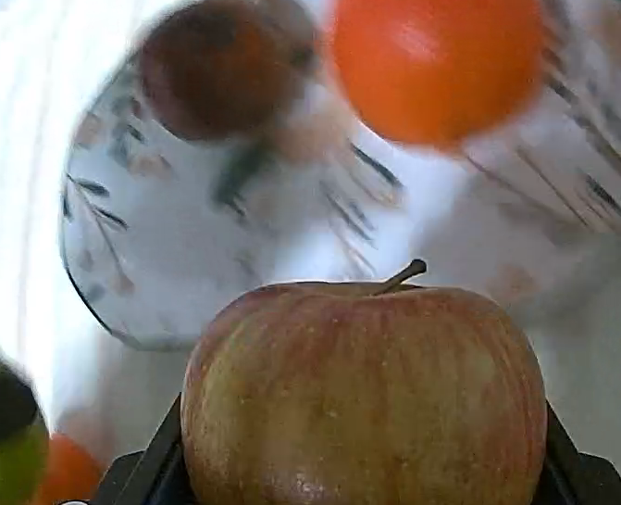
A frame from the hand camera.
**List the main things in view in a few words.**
fruit, a patterned plate, a black gripper

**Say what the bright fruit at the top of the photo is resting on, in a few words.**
a plate with a leafy pattern

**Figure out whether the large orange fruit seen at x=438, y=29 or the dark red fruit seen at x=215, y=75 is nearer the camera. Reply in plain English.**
Looking at the dark red fruit seen at x=215, y=75 and the large orange fruit seen at x=438, y=29, what sits nearer the lens is the large orange fruit.

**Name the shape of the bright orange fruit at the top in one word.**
round

